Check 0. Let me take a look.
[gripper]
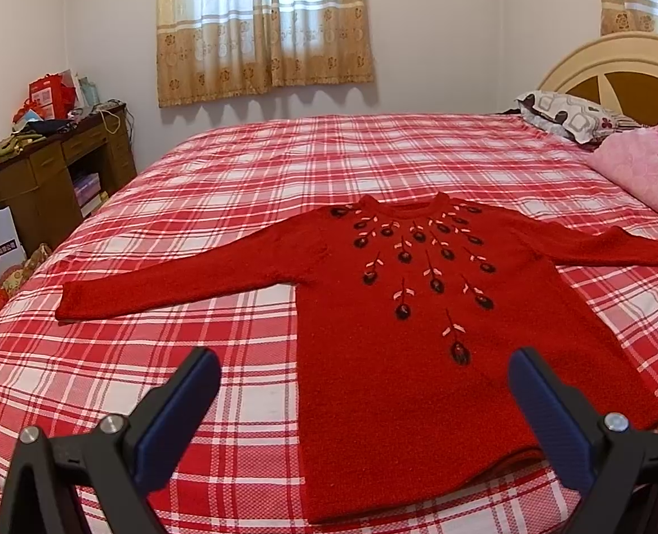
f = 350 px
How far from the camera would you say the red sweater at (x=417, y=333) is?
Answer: Approximately 35.3 centimetres.
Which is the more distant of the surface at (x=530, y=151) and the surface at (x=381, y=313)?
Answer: I think the surface at (x=530, y=151).
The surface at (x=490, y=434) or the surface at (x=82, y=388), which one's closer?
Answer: That's the surface at (x=490, y=434).
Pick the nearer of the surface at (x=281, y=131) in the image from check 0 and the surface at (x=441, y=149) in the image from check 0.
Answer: The surface at (x=441, y=149) in the image from check 0 is closer to the camera.
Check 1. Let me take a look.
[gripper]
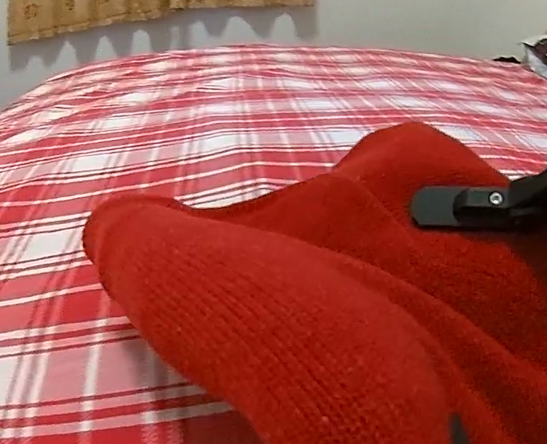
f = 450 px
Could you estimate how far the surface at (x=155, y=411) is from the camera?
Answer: The depth is 21.6 centimetres.
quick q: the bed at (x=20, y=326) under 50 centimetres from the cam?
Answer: Yes.
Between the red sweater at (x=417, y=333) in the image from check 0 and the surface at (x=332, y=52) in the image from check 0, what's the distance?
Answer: Close to 212.2 centimetres.
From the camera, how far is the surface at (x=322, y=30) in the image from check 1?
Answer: That's 206.9 centimetres.
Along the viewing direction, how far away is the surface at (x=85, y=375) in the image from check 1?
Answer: Roughly 23.9 centimetres.
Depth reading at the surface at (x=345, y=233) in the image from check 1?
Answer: Looks like 17.1 centimetres.
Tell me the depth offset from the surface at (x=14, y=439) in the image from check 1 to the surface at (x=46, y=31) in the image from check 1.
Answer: The surface at (x=46, y=31) in the image from check 1 is farther by 160.9 centimetres.
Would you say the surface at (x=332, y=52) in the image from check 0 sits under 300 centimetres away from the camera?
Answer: Yes.
